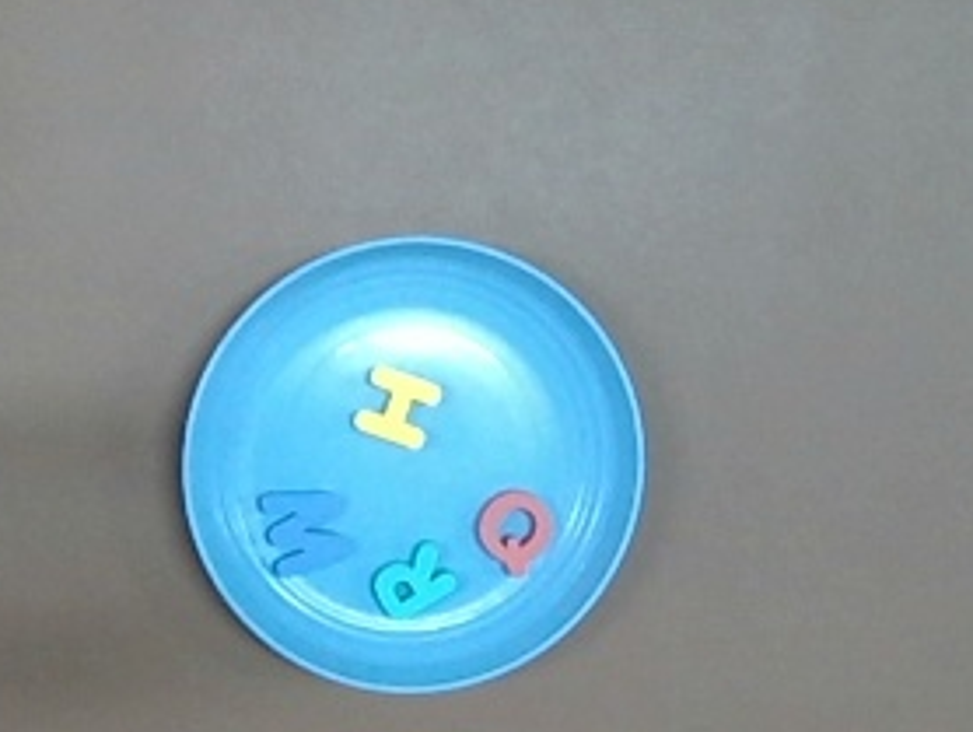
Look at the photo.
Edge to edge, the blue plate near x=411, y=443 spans 197 millimetres.
